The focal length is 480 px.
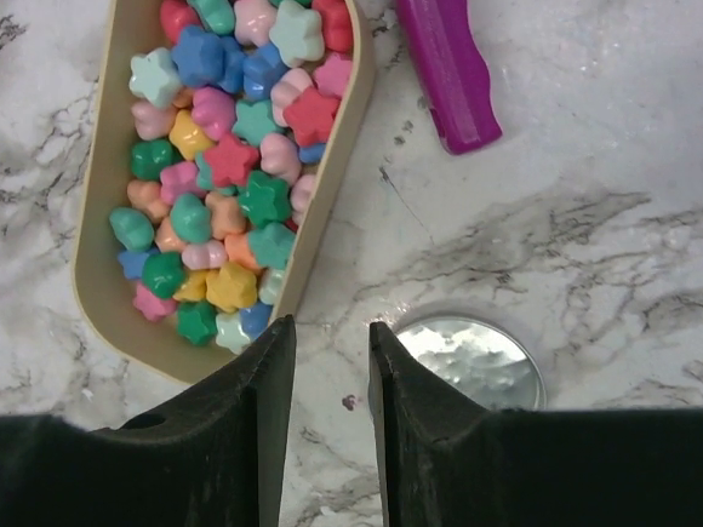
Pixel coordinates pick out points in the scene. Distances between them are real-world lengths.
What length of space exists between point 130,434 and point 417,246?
17.1 cm

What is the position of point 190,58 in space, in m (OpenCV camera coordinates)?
(-0.065, -0.083, 0.193)

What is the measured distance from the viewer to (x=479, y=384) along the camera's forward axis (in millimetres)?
235

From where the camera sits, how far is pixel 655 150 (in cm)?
19.2

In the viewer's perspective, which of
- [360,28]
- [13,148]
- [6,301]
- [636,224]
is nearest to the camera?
[360,28]

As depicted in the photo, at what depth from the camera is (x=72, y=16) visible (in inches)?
9.24

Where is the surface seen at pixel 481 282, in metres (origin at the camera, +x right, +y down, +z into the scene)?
(0.061, 0.009, 0.222)

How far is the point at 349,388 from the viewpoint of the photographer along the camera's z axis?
9.94 inches

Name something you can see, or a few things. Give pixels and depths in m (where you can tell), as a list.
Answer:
- round clear lid (473,356)
- tan tray (101,296): 0.235 m
- purple scoop (443,57): 0.176 m

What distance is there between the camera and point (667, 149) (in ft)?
0.626

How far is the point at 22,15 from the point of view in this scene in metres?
0.241

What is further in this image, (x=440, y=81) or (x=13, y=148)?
(x=13, y=148)

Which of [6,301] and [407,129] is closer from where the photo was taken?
[407,129]

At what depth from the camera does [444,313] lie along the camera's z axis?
23.0 cm

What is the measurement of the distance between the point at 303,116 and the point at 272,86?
2.4 cm

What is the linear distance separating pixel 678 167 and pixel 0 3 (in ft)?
1.079

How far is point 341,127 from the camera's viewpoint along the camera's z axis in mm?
179

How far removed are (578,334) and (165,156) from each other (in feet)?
0.682
